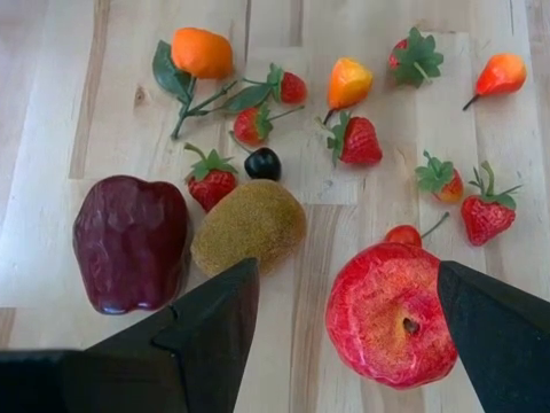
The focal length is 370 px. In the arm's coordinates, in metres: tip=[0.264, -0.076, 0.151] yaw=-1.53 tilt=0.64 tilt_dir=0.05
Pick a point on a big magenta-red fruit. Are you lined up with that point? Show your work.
Big magenta-red fruit: pixel (391, 312)
Going straight down, the gripper lands at: (337, 296)
Error right in the picture ~ 0.026 m
Error up in the picture ~ -0.009 m
Picture right, in the arm's axes = (cos(yaw), sin(yaw)) = (cos(-1.53), sin(-1.53)) = (0.041, -0.999)
Picture up, in the arm's axes = (-sin(yaw), cos(yaw)) = (0.999, 0.041)
Move = error right * picture right + error up * picture up = 0.026 * (0.041, -0.999) + (-0.009) * (0.999, 0.041) = (-0.008, -0.026) m
Target = tip + move = (0.264, -0.076) + (-0.008, -0.026) = (0.256, -0.102) m
Length of the move = sqrt((-0.008)**2 + (-0.026)**2) = 0.027 m
Lined up (within 0.02 m)? 0.027 >= 0.02, so no
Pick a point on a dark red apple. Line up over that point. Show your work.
Dark red apple: pixel (130, 240)
Going straight down, the gripper lands at: (337, 296)
Error right in the picture ~ -0.116 m
Error up in the picture ~ 0.031 m
Picture right, in the arm's axes = (cos(yaw), sin(yaw)) = (cos(-1.53), sin(-1.53)) = (0.041, -0.999)
Picture up, in the arm's axes = (-sin(yaw), cos(yaw)) = (0.999, 0.041)
Move = error right * picture right + error up * picture up = -0.116 * (0.041, -0.999) + 0.031 * (0.999, 0.041) = (0.026, 0.117) m
Target = tip + move = (0.264, -0.076) + (0.026, 0.117) = (0.290, 0.041) m
Length of the move = sqrt(0.026**2 + 0.117**2) = 0.120 m
Already lined up (within 0.02 m)? 0.120 >= 0.02, so no
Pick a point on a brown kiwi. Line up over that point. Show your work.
Brown kiwi: pixel (251, 224)
Going straight down, the gripper lands at: (337, 296)
Error right in the picture ~ -0.048 m
Error up in the picture ~ 0.041 m
Picture right, in the arm's axes = (cos(yaw), sin(yaw)) = (cos(-1.53), sin(-1.53)) = (0.041, -0.999)
Picture up, in the arm's axes = (-sin(yaw), cos(yaw)) = (0.999, 0.041)
Move = error right * picture right + error up * picture up = -0.048 * (0.041, -0.999) + 0.041 * (0.999, 0.041) = (0.039, 0.050) m
Target = tip + move = (0.264, -0.076) + (0.039, 0.050) = (0.303, -0.026) m
Length of the move = sqrt(0.039**2 + 0.050**2) = 0.063 m
Already lined up (within 0.02 m)? 0.063 >= 0.02, so no
